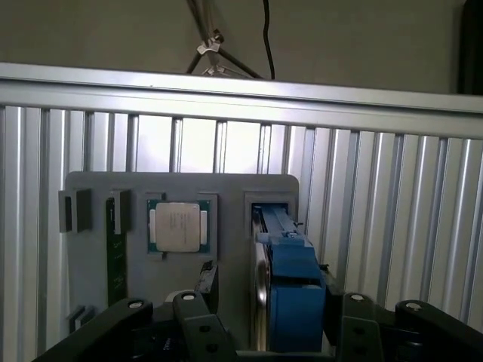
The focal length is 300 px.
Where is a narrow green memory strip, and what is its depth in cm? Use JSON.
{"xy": [115, 240], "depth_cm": 25.6}
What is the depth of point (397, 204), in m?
0.279
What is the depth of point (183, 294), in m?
0.113
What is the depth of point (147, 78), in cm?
27.0
